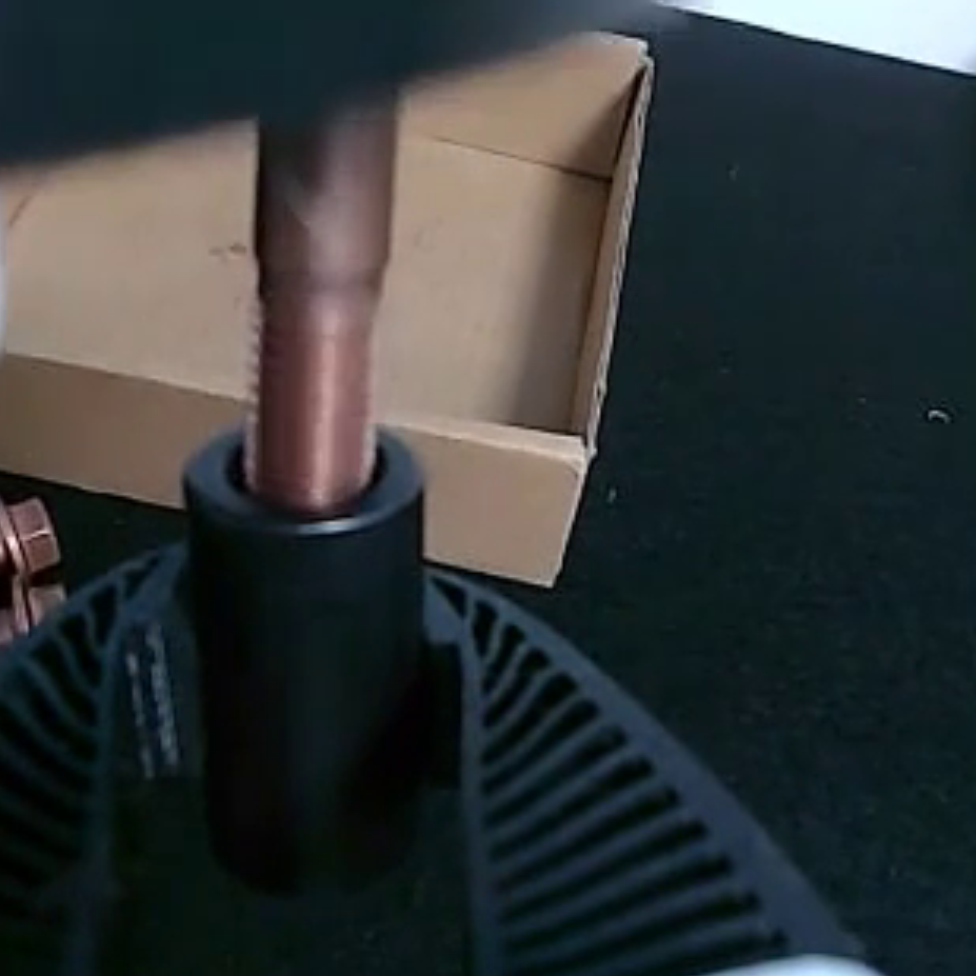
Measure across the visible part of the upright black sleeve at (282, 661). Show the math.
True size ≈ 2.0 cm
Endpoints: (199, 670), (429, 648)
Apparent size = sqrt((429 - 199)^2 + (670 - 648)^2) = 231 px
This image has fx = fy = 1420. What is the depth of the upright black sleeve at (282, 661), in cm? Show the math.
Depth = focal length * true size / apparent size = 1420 * 2.0 / 231 = 12.3 cm
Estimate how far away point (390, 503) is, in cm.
11.3
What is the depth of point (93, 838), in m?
0.095
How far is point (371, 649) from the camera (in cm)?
11.6
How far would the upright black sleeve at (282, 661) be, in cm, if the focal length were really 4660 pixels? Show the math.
Depth = focal length * true size / apparent size = 4660 * 2.0 / 231 = 40.3 cm
